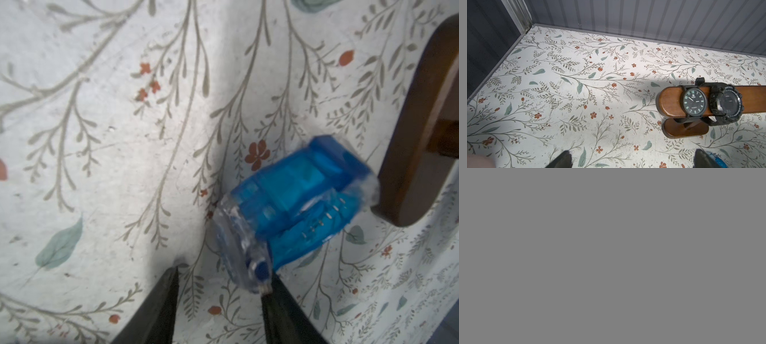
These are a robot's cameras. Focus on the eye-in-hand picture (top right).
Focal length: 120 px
### State whether the dark brown wooden T-shaped stand at x=759, y=98 appears left or right of the gripper.
Right.

### How far ahead of the fingertips, along the gripper's axis, is the dark brown wooden T-shaped stand at x=759, y=98? [cm]
12 cm.

